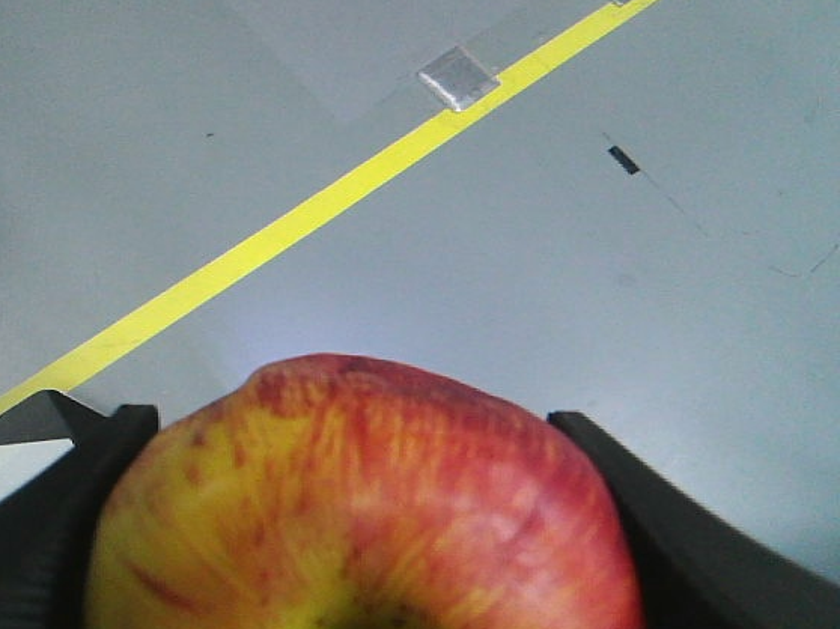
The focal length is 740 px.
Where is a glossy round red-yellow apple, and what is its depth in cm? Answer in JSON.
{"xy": [356, 507], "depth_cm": 8.3}
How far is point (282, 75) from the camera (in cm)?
137.8
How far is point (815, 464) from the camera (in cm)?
112.3
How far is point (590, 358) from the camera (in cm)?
117.5
